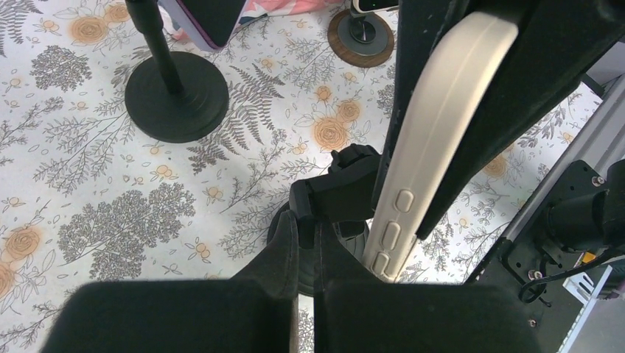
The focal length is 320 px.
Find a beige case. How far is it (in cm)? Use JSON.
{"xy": [472, 48], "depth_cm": 5.8}
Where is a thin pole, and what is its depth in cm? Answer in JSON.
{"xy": [148, 16], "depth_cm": 23.6}
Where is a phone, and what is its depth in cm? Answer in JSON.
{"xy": [207, 18], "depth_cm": 20.9}
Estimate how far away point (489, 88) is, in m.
0.075
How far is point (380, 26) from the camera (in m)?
0.437
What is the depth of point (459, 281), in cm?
36.2
